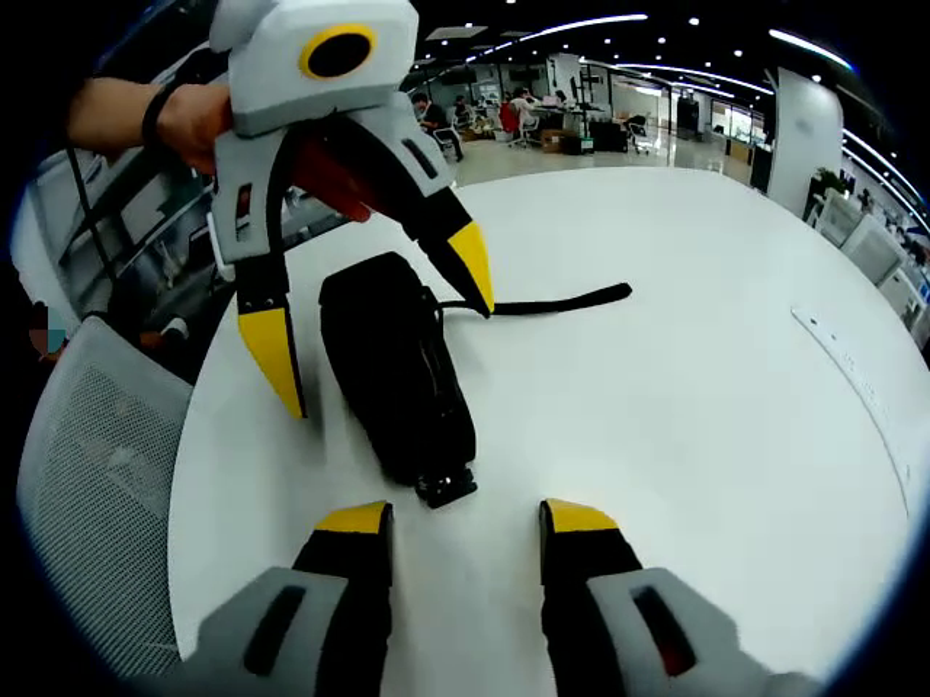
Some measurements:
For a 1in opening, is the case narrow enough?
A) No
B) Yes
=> A)
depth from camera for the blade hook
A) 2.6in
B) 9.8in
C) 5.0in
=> C)
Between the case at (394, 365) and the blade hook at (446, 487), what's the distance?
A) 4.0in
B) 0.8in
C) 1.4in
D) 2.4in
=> D)
